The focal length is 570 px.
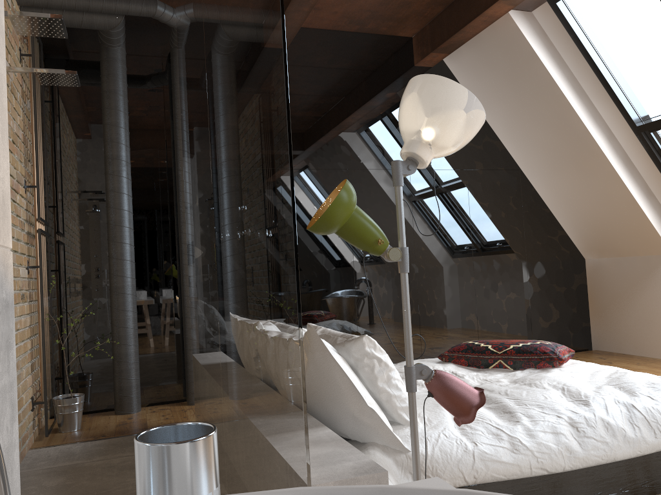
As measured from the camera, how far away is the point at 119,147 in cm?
458

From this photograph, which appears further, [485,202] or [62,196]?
[485,202]

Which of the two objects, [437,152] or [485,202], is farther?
[485,202]

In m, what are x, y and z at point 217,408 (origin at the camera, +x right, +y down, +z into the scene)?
(-0.57, 0.81, 2.89)

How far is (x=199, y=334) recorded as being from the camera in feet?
11.6

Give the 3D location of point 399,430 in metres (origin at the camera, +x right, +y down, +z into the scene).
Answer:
(0.26, 0.69, 2.15)

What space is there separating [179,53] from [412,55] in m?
2.68

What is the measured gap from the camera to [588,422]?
7.73ft

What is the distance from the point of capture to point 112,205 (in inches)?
179

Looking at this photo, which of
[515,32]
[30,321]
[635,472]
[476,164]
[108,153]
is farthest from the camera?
[476,164]

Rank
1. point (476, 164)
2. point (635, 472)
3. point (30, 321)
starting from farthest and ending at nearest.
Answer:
1. point (476, 164)
2. point (30, 321)
3. point (635, 472)

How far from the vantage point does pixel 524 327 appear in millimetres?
6055

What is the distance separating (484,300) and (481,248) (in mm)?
541

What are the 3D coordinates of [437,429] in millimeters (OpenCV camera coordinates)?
(409, 694, 2180)

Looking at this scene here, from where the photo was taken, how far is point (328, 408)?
213 centimetres

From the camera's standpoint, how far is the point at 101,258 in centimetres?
473

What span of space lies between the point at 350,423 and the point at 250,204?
2.89 ft

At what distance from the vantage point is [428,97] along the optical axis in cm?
163

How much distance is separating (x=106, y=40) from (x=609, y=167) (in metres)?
4.45

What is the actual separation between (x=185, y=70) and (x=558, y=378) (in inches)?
113

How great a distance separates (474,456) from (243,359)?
930 millimetres

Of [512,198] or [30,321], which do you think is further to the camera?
[512,198]

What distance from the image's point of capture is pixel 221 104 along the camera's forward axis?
2388 millimetres
